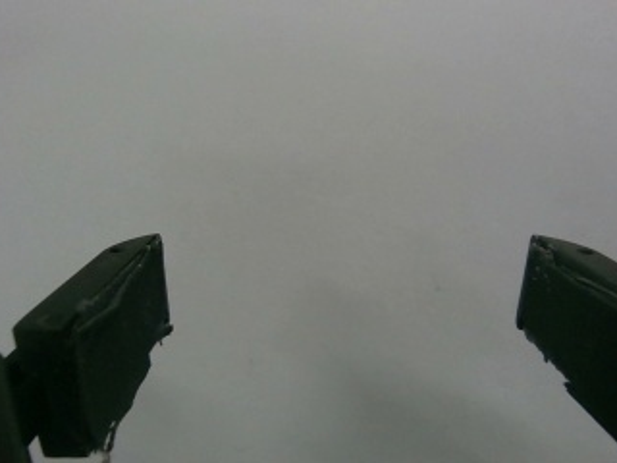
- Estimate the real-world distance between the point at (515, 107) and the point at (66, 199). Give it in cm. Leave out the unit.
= 22.2
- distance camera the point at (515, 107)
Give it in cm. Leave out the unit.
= 21.9
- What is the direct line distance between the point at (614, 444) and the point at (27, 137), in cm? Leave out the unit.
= 26.6
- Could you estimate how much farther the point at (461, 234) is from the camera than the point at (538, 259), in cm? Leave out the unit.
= 9.2
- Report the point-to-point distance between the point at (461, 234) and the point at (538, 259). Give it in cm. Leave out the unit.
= 9.3
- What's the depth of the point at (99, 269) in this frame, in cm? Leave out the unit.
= 7.8
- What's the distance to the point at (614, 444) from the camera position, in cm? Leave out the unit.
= 13.6
